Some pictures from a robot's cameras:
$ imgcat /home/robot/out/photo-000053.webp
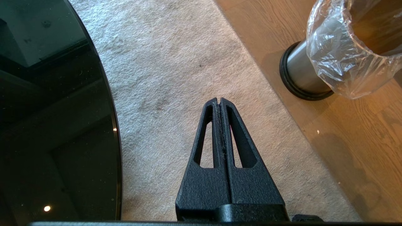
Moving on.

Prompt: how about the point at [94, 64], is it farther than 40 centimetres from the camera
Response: No

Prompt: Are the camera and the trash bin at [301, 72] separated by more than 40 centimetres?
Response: Yes

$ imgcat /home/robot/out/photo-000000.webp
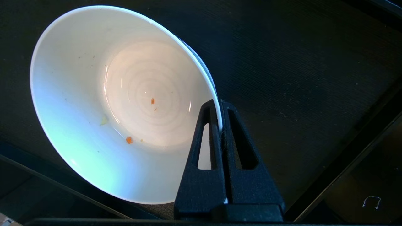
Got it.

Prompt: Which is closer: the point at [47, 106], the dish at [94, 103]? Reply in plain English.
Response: The point at [47, 106], it seems.

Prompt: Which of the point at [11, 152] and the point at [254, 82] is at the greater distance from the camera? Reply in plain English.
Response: The point at [11, 152] is more distant.

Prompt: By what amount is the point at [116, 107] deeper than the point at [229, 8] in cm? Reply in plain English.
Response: Approximately 2.7 centimetres.

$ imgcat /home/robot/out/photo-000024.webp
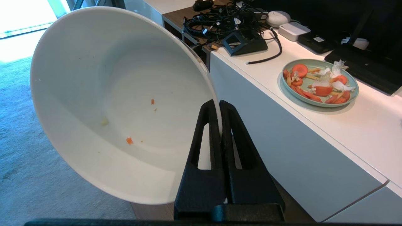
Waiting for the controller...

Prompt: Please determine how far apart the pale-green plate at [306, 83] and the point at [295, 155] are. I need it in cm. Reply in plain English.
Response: They're about 20.7 centimetres apart.

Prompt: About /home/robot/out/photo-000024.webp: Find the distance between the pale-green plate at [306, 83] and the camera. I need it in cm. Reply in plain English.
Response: 57.2 centimetres, roughly.

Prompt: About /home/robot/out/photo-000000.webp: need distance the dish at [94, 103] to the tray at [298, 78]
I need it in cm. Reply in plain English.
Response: About 15.3 centimetres, straight-line.

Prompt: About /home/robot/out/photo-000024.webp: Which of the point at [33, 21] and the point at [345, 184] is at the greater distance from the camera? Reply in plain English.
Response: The point at [33, 21] is the more distant one.

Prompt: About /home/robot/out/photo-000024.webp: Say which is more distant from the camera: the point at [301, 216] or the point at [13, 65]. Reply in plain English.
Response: The point at [13, 65] is more distant.

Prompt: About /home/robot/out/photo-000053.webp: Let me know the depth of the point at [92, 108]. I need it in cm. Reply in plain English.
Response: Roughly 24.8 centimetres from the viewpoint.

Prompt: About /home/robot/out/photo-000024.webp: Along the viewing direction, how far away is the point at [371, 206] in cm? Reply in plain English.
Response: 43.2 centimetres or so.

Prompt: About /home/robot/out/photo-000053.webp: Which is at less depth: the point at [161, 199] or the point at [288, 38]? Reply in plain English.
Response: The point at [161, 199], I think.

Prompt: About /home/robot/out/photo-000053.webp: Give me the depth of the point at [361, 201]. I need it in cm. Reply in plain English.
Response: The point at [361, 201] sits about 68.4 centimetres away.

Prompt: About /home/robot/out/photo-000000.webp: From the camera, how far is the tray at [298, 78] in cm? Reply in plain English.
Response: The depth is 14.4 centimetres.

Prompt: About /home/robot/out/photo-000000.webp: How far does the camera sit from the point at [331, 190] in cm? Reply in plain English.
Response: Estimated at 17.6 centimetres.

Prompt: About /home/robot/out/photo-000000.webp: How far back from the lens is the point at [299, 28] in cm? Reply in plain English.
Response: 13.3 centimetres or so.

